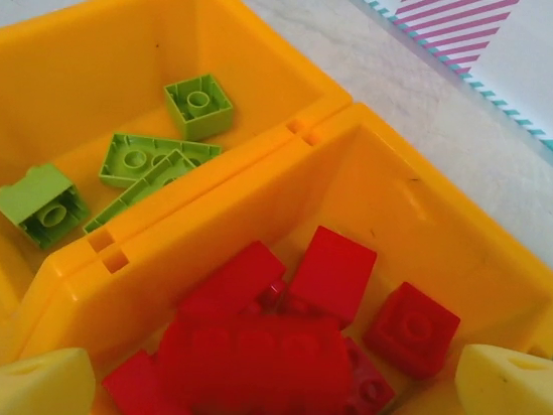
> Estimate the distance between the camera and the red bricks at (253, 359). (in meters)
0.156
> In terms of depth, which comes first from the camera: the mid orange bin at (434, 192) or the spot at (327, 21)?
mid orange bin at (434, 192)
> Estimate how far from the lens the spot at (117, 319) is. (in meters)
0.144
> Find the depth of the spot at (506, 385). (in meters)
0.076
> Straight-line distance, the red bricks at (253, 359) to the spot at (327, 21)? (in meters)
0.287
